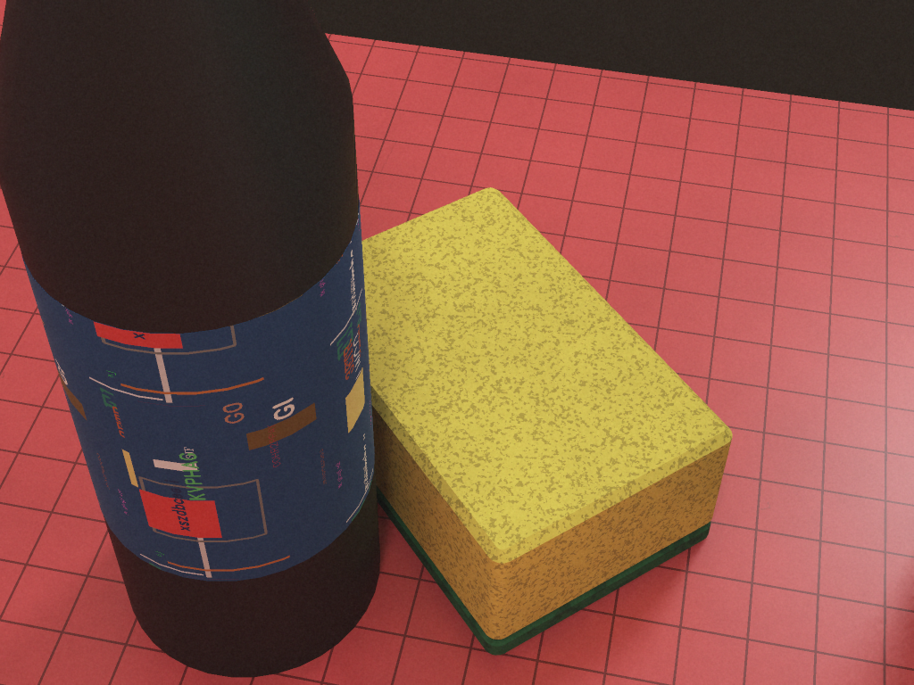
The depth of the sponge at (x=524, y=423) is 314 mm.
Looking through the camera, point (x=139, y=454) is about 259 mm away.
Relative to the camera, point (x=105, y=674) sits at a depth of 318 mm.
Between point (x=220, y=347) and point (x=818, y=102), the greater distance from the camera belongs to point (x=818, y=102).
Point (x=425, y=668) is at a depth of 319 mm.
In camera coordinates, point (x=16, y=457) has a depth of 358 mm.
The distance between the lens and point (x=100, y=304) is 229 mm.
